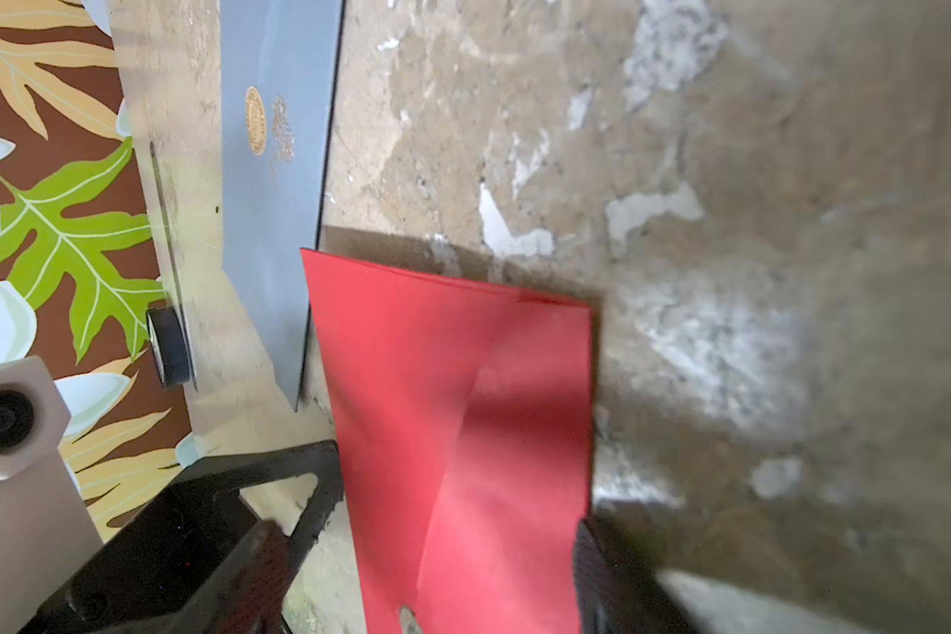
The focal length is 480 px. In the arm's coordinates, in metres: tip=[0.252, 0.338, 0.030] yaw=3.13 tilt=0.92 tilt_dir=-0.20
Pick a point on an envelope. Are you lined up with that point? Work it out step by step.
Envelope: pixel (456, 366)
Going straight down, the gripper lands at: (504, 496)
Error right in the image ≈ -0.017 m
Error up in the image ≈ 0.024 m
Image right, in the arm's axes = (cos(yaw), sin(yaw)) = (cos(3.13), sin(3.13)) = (-1.000, 0.012)
Image up, in the arm's axes = (-sin(yaw), cos(yaw)) = (-0.012, -1.000)
Move = error right · image right + error up · image up = -0.017 · (-1.000, 0.012) + 0.024 · (-0.012, -1.000) = (0.017, -0.024) m
Goal = tip + move = (0.252, 0.338) + (0.017, -0.024) = (0.269, 0.314) m
Distance to move = √(0.017² + (-0.024)²) = 0.029 m
Lined up (within 0.02 m)? 0.029 ≥ 0.02, so no
